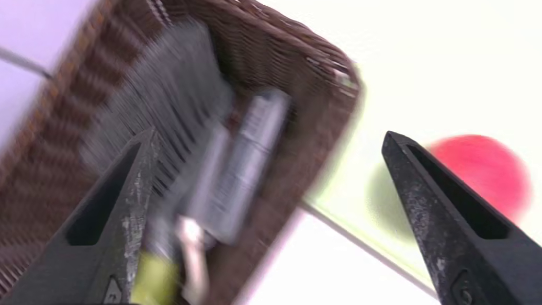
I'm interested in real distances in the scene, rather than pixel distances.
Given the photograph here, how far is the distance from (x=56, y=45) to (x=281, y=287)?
0.358 m

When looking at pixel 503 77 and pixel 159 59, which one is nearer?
pixel 159 59

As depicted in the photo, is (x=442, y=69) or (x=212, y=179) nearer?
(x=212, y=179)

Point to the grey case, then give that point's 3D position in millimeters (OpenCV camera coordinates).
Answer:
(251, 156), at (-16, 3, 268)

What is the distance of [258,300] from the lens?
292 mm

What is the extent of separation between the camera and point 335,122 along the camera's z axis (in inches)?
7.86

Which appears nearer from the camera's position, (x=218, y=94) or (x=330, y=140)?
(x=330, y=140)

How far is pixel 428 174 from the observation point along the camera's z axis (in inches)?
4.18

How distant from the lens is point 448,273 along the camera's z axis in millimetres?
91

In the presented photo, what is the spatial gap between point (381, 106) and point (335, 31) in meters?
0.081

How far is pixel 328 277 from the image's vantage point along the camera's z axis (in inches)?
11.23

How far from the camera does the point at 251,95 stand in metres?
0.302

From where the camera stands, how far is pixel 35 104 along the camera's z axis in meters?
0.233

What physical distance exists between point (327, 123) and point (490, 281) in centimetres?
13.5

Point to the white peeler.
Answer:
(191,255)

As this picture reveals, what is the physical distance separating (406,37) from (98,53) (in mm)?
255

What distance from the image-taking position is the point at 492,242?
0.080 m

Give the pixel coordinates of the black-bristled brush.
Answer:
(168,82)

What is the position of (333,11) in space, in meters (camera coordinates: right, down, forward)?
(0.057, -0.131, 0.316)

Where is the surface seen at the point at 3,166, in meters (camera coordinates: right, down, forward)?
(-0.196, 0.010, 0.231)
